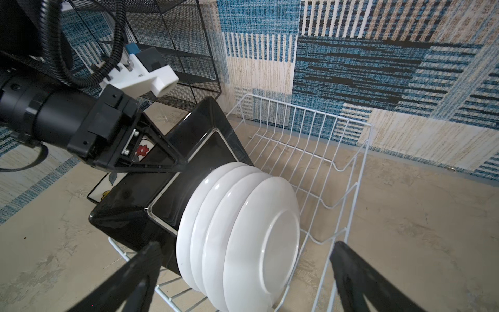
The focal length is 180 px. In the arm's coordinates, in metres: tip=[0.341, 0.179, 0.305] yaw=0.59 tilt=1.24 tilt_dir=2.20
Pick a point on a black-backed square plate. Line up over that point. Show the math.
Black-backed square plate: pixel (129, 216)
Where the gripper would land: (258, 299)
Error right in the picture ≈ -0.144 m
Error up in the picture ≈ 0.065 m
Picture right, in the arm's axes = (cos(yaw), sin(yaw)) = (cos(0.59), sin(0.59)) = (0.831, 0.556)
Picture up, in the arm's axes = (-sin(yaw), cos(yaw)) = (-0.556, 0.831)
Move = error right × picture right + error up × picture up = -0.144 × (0.831, 0.556) + 0.065 × (-0.556, 0.831) = (-0.156, -0.026) m
New position = tip + move = (0.341, 0.179) + (-0.156, -0.026) = (0.185, 0.153) m
Length of the move = √((-0.156)² + (-0.026)²) = 0.158 m
Already lined up (within 0.02 m)? 0.158 ≥ 0.02, so no
